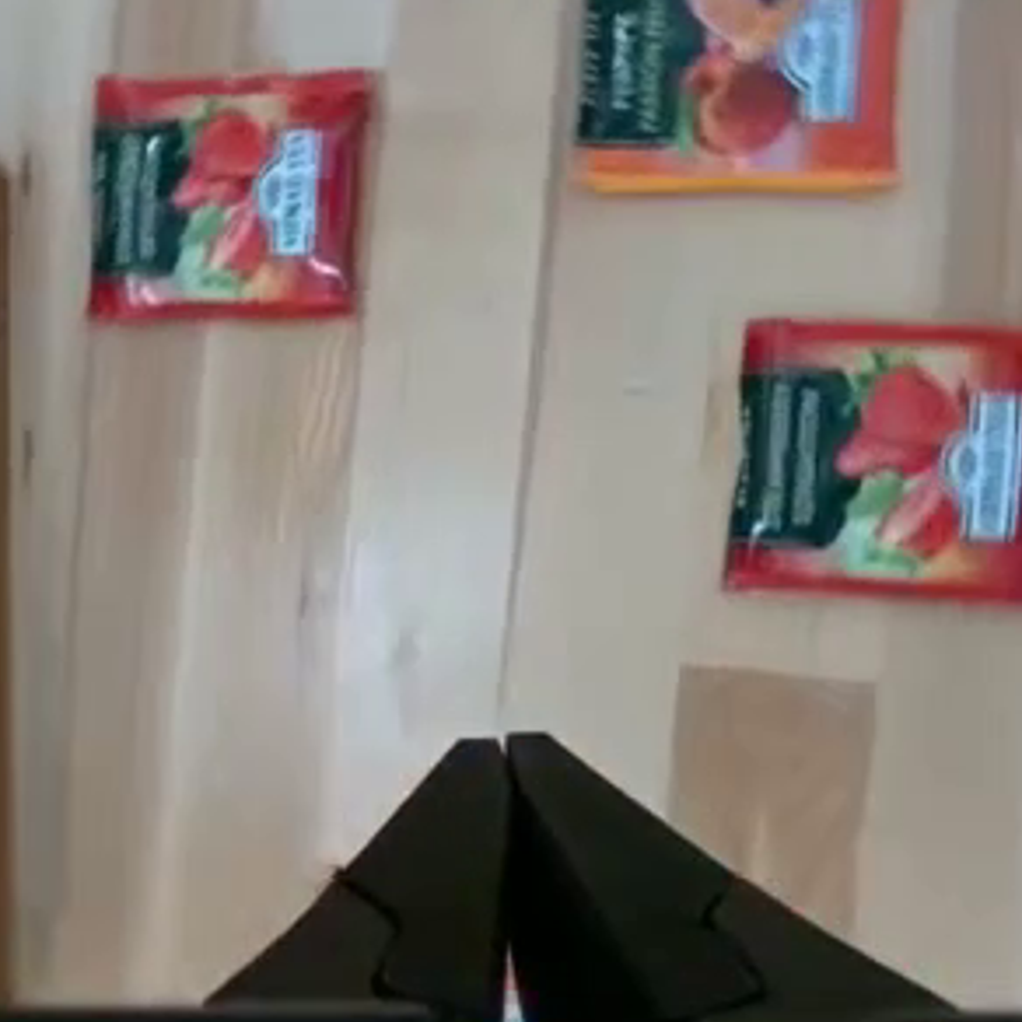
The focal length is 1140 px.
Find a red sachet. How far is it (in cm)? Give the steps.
Pixel: (232, 152)
Edges: (232, 78), (232, 316)
Apparent size = 316 - 78 = 238 px
Physical size ~ 6.3 cm
Depth = focal length * physical size / apparent size = 1140 * 6.3 / 238 = 30.2 cm
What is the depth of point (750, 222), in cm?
27.2
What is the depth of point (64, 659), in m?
0.312
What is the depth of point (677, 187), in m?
0.275
